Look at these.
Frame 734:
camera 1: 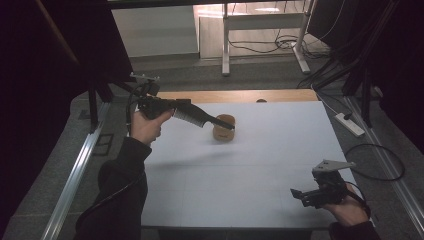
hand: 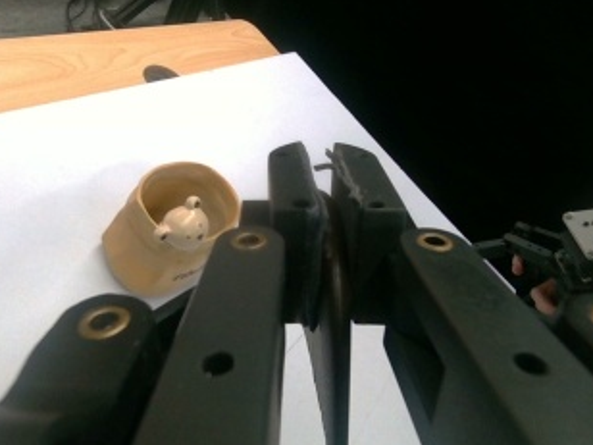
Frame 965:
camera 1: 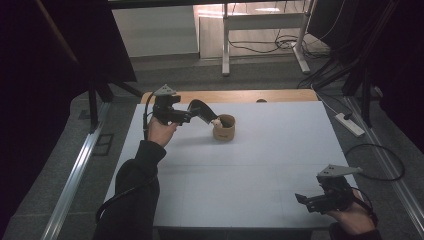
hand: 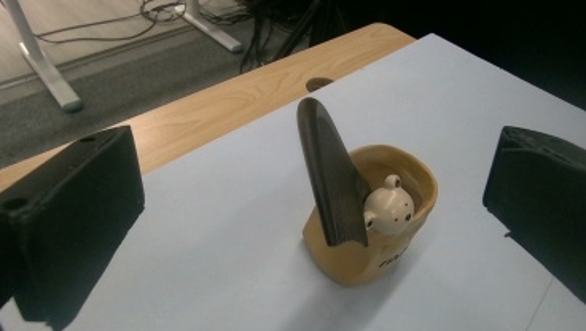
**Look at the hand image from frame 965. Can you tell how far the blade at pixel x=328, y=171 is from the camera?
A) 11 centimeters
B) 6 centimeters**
A)

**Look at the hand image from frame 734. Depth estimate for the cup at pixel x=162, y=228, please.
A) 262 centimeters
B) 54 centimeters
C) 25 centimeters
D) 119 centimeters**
C)

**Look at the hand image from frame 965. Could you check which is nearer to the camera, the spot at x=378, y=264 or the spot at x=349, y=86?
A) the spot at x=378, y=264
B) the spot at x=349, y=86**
A)

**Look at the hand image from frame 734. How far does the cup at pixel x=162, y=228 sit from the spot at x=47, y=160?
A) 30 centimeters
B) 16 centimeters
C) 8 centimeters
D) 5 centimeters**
B)

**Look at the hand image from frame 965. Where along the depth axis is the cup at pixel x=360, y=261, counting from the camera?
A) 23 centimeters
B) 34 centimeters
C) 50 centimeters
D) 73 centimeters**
A)

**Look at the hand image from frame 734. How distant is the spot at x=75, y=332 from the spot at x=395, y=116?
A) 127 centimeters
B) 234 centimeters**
A)

